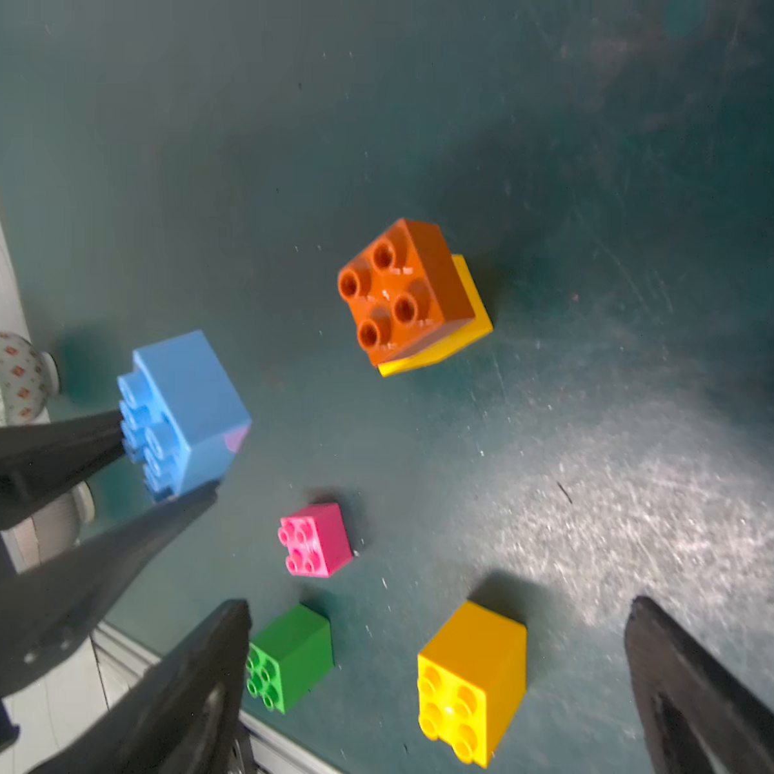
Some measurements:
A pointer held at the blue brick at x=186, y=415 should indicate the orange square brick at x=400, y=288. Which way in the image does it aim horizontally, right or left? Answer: right
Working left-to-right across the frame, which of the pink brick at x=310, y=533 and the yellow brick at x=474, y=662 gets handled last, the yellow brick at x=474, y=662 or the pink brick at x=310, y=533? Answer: the yellow brick
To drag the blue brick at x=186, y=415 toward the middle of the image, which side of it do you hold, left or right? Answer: right
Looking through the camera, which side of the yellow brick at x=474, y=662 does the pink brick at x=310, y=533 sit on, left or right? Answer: left
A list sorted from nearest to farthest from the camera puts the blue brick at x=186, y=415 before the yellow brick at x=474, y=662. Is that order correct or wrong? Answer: correct
